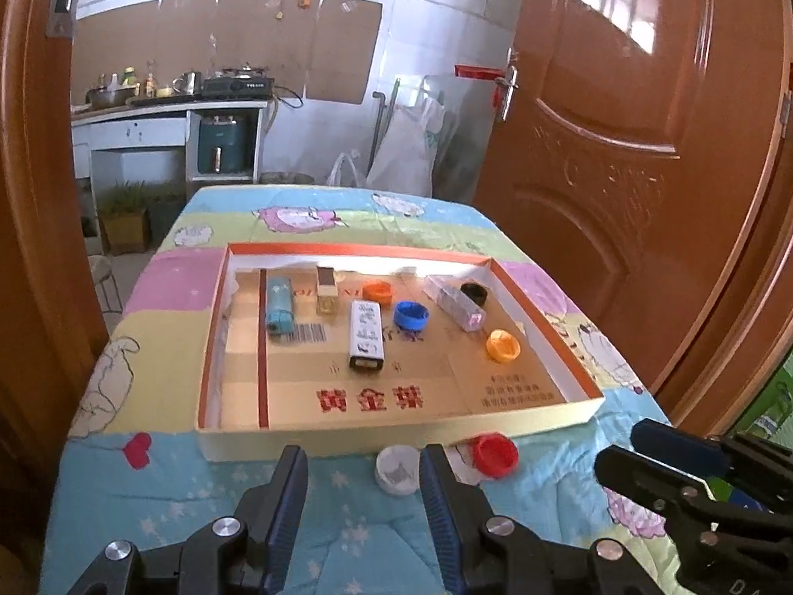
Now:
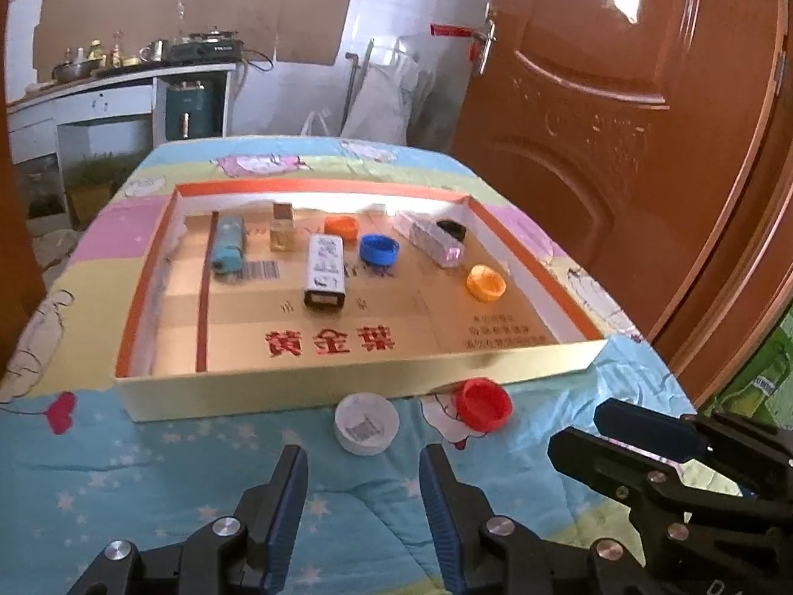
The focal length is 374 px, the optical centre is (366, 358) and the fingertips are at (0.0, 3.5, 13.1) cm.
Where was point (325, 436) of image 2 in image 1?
[367, 478]
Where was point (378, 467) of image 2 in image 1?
[409, 504]
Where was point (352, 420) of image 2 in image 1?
[390, 466]
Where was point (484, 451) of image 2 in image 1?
[494, 493]
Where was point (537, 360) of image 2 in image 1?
[543, 415]
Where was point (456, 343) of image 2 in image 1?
[475, 401]
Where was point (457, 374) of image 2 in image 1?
[475, 428]
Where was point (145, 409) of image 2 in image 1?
[217, 452]
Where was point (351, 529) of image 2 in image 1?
[386, 552]
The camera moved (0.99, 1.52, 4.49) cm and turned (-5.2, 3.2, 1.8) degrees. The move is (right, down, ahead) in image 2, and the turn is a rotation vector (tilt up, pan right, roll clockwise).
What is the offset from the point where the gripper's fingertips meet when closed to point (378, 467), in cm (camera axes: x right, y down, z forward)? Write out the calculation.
Match in image 1: (409, 504)
Lens distortion: too large to triangulate
Depth ≈ 16.8 cm
Right of the camera = (x − centre x) × depth / focal length = (378 − 366) × 16.8 / 374 = 0.5 cm
Down from the camera = (y − centre y) × depth / focal length = (467 − 358) × 16.8 / 374 = 4.9 cm
Offset = (right, down, depth) − fingertips = (0.5, 4.9, 16.8) − (0.0, 3.5, 13.1) = (0.5, 1.4, 3.7) cm
Would closing now pinch that exact spot? no
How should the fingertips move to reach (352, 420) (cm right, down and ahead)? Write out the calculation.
Match in image 1: (390, 466)
Lens distortion: small
With the camera's turn undone = (390, 466) rotated by (5.2, -3.2, -1.8) degrees = (372, 429)
Shift in x = 372 − 352 = 20 px
Pixels from centre = 372 − 366 = 6 px
Depth = (focal length × move right − pixels from centre × move ahead) / shift = (374 × 0.99 − 6 × 4.49) / 20 = (370.26 − 26.94) / 20 = 343.32 / 20 = 17.2 cm
Right of the camera = (x − centre x) × depth / focal length = (352 − 366) × 17.2 / 374 = -0.6 cm
Down from the camera = (y − centre y) × depth / focal length = (420 − 358) × 17.2 / 374 = 2.9 cm
Offset = (right, down, depth) − fingertips = (-0.6, 2.9, 17.2) − (0.0, 3.5, 13.1) = (-0.6, -0.6, 4.1) cm
Would closing now pinch that exact spot? no
